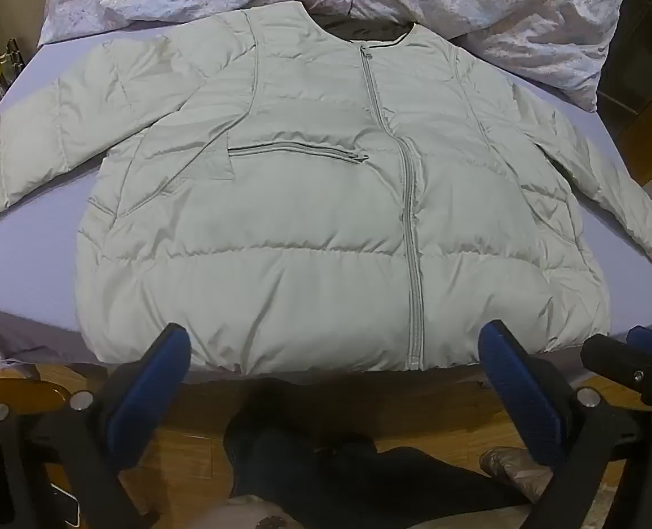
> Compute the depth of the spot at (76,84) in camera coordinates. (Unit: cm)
Maybe 30.6 cm.
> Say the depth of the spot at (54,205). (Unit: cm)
I'd say 28.4 cm.
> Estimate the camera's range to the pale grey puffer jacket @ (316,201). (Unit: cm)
About 27.4 cm from the camera.
